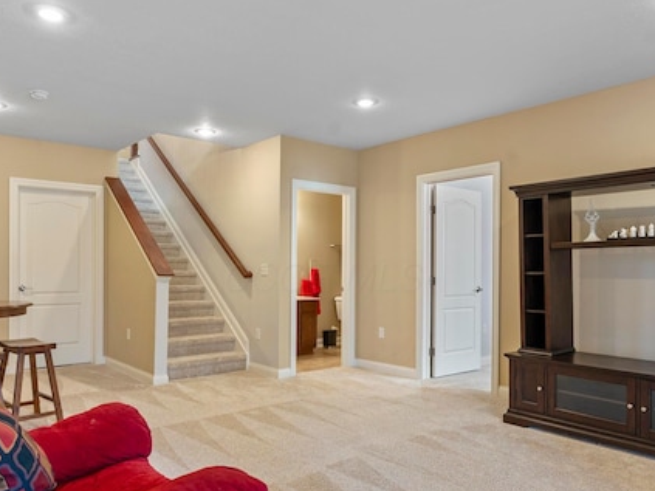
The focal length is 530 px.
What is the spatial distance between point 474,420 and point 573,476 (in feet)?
3.52

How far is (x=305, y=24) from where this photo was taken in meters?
3.04

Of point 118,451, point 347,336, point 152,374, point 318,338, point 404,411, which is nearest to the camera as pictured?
point 118,451

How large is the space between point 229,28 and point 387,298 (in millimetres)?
3319

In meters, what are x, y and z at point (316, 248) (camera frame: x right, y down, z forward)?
(-0.16, 0.06, 7.85)

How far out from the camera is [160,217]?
7485mm

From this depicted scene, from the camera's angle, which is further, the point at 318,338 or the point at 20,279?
the point at 318,338

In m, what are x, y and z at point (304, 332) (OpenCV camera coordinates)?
(-0.31, 1.15, 6.89)

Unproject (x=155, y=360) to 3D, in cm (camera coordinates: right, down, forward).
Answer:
(-164, 110, 496)

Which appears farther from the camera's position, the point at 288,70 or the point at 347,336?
the point at 347,336

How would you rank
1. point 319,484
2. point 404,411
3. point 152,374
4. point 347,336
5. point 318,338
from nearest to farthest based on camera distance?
point 319,484 < point 404,411 < point 152,374 < point 347,336 < point 318,338

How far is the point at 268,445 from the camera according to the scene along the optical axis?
3.32 metres

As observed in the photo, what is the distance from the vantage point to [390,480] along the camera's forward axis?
2779 millimetres

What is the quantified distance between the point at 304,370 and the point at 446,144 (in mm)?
2794

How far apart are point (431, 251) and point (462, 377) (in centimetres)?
137

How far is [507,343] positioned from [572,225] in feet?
3.73

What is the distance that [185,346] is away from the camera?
18.0 feet

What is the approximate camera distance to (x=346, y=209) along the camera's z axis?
19.7 ft

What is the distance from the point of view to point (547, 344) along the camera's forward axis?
3814 millimetres

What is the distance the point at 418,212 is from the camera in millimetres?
5338

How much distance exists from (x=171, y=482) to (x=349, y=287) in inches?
182

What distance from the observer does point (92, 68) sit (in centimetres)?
371

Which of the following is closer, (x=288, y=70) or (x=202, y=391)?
(x=288, y=70)
